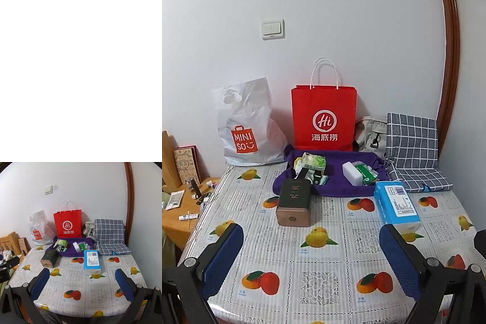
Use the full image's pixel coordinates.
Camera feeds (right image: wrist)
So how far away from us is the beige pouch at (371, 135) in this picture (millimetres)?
680
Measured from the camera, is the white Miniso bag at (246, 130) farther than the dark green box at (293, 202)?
Yep
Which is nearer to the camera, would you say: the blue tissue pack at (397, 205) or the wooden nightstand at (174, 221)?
blue tissue pack
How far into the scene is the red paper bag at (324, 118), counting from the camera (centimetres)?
61.8
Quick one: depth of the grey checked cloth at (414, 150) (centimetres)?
63.4
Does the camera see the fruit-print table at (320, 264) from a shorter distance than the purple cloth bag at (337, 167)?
Yep
